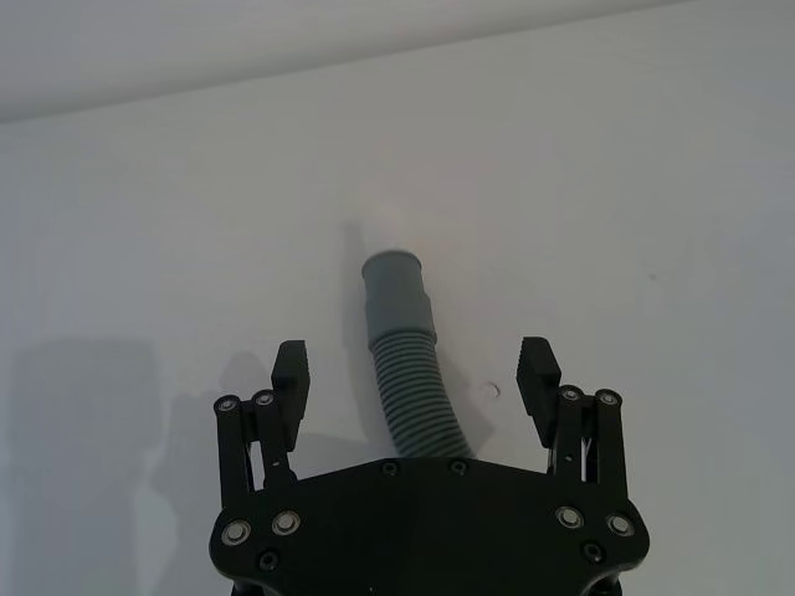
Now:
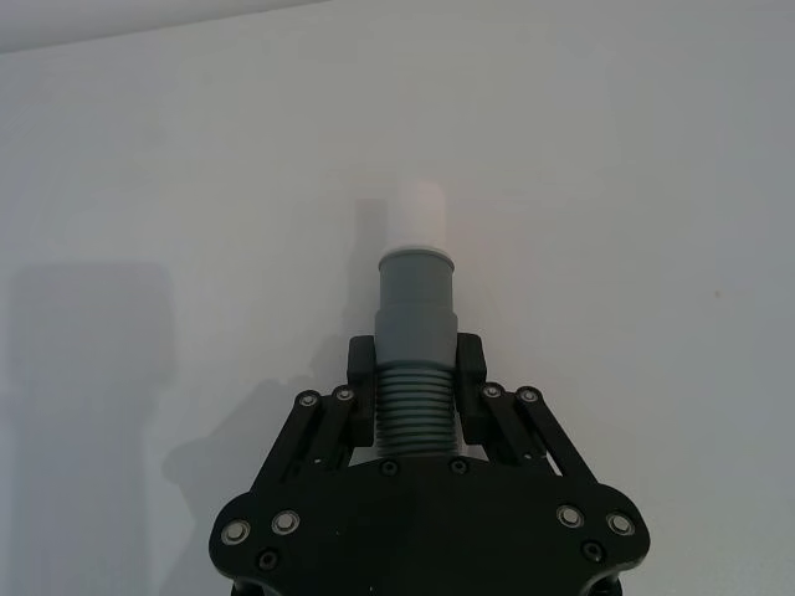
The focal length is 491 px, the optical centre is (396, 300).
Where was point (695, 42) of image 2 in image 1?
[620, 109]
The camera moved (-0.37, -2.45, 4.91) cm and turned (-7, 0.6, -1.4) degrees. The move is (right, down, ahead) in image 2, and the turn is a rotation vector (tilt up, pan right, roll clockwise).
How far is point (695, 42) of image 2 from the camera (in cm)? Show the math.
Same point in image 1: (620, 109)
Lens distortion: small
Corrected for the turn = (620, 109) rotated by (7, -0.6, 1.4) degrees = (632, 43)
Shift in x = 632 - 695 = -63 px
Pixels from centre = 632 - 396 = 236 px
Depth = (focal length * move right - pixels from centre * move ahead) / shift = (491 * (-0.37) - 236 * 4.91) / (-63) = (-181.67 - 1158.76) / (-63) = -1340.43 / (-63) = 21.3 cm
